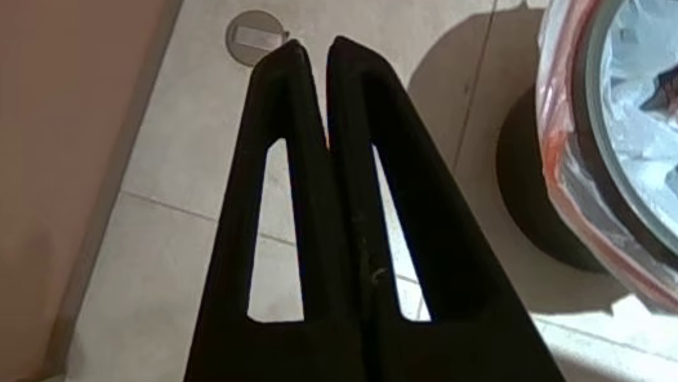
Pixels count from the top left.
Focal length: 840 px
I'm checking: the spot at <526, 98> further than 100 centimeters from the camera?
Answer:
Nope.
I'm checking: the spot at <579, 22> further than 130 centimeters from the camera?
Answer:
Nope.
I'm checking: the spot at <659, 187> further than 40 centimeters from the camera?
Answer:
Yep.
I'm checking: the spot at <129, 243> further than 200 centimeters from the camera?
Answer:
Nope.
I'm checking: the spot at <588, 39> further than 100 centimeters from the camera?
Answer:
Nope.
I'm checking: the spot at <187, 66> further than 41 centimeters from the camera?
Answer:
Yep.
